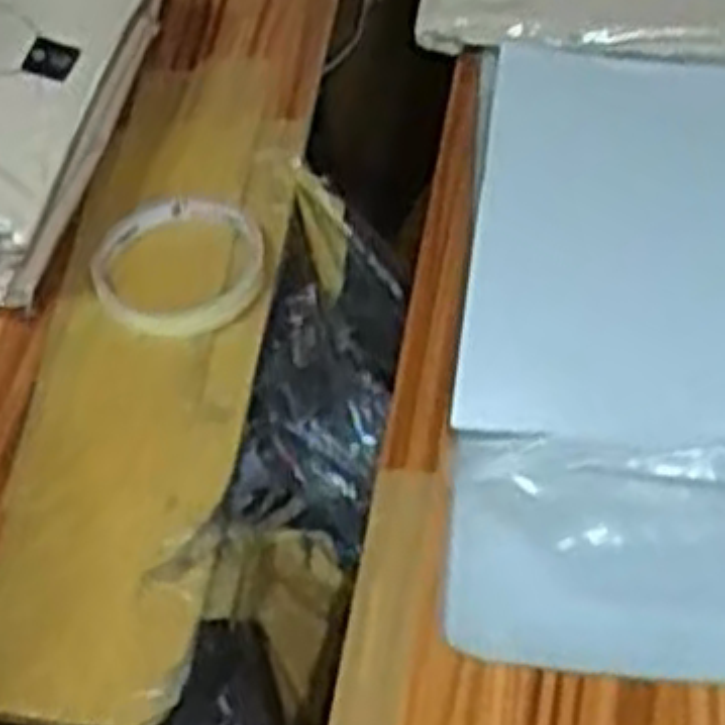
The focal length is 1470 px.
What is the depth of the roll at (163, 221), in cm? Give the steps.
Opposite edges: (90, 268), (266, 268)
Physical size ≈ 8.6 cm
Apparent size = 266 − 90 = 176 px
Depth = focal length × physical size / apparent size = 1470 × 8.6 / 176 = 71.8 cm
